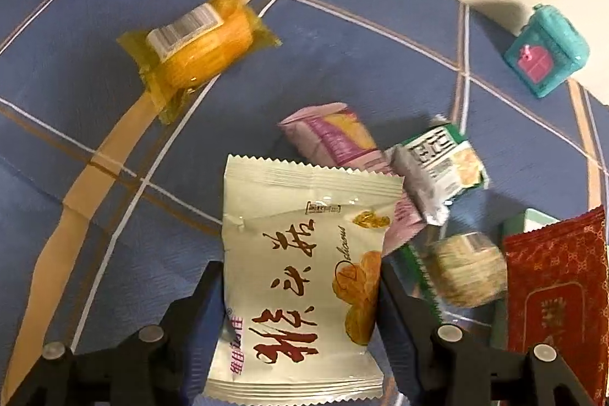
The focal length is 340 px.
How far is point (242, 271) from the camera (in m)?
0.106
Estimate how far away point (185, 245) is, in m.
0.191
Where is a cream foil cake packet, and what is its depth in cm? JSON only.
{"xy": [302, 231], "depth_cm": 11.2}
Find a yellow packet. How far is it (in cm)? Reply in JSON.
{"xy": [176, 57], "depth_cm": 20.0}
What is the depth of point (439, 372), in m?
0.066
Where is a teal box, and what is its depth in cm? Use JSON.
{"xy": [549, 49], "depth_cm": 26.7}
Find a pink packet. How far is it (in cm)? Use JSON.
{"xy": [329, 136], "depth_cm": 19.4}
